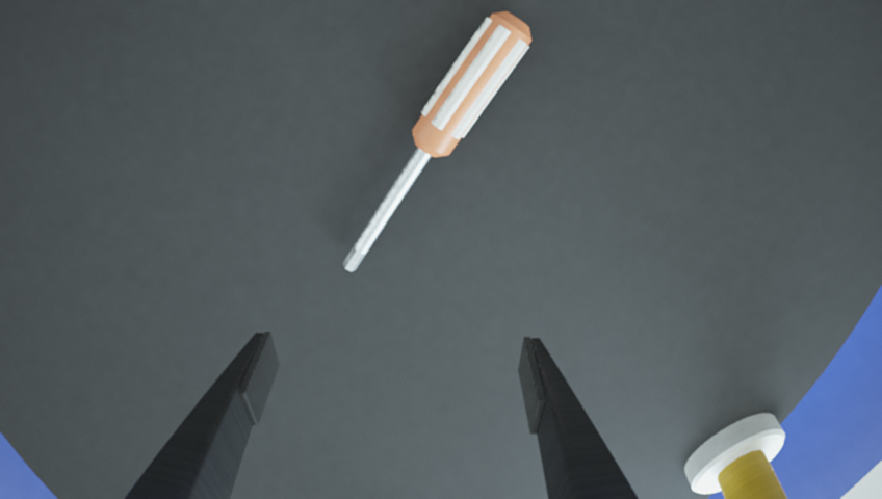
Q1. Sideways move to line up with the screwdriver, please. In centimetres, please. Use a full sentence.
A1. Centering the tool tip on the screwdriver calls for a sideways translation of 1.6 cm to the right.

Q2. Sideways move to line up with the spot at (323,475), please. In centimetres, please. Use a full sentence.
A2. Centering the tool tip on the spot at (323,475) calls for a sideways translation of 6.6 cm to the left.

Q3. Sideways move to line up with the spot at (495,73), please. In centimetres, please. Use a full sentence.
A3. Centering the tool tip on the spot at (495,73) calls for a sideways translation of 2.9 cm to the right.

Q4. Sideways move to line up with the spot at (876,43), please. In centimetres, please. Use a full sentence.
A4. Centering the tool tip on the spot at (876,43) calls for a sideways translation of 22.2 cm to the right.

